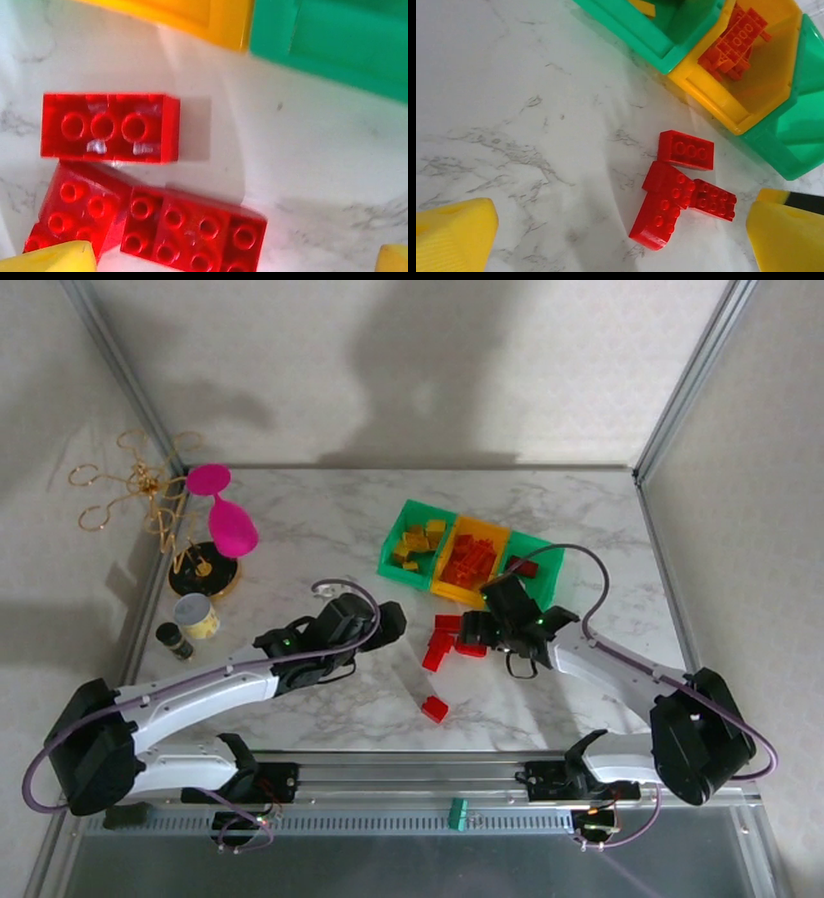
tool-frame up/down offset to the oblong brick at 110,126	up 1.1 centimeters
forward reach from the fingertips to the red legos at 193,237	4.0 centimeters
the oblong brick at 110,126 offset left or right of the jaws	left 5.9 centimeters
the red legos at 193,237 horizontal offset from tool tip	left 1.9 centimeters
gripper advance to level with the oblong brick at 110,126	7.0 centimeters
